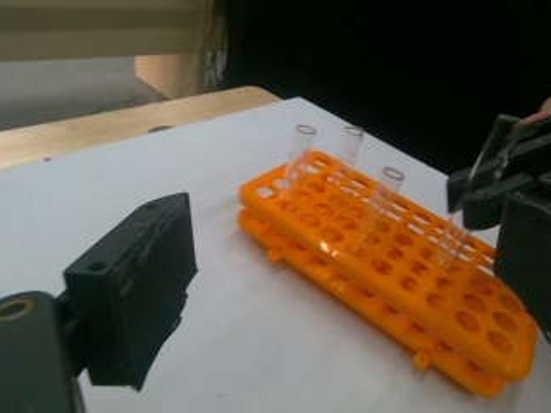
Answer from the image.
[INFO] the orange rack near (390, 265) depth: 27.3 centimetres
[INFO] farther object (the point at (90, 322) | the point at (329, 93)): the point at (329, 93)
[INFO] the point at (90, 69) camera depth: 221.6 centimetres
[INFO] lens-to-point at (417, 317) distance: 24.8 centimetres
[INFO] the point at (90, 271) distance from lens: 6.8 centimetres
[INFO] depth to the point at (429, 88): 104.6 centimetres
